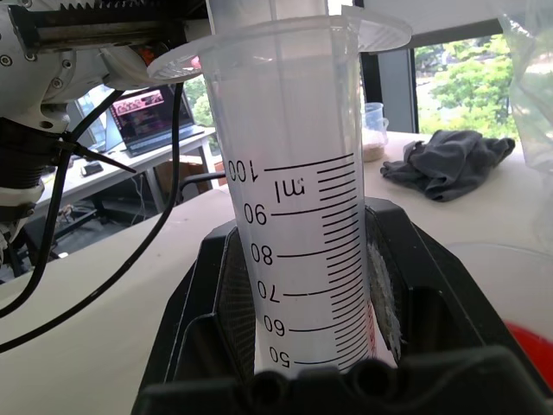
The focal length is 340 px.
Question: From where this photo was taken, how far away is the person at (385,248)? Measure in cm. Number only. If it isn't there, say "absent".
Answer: absent

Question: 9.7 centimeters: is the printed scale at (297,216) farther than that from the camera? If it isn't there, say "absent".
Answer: no

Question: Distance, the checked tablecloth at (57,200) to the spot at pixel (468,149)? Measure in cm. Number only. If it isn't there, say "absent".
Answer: absent

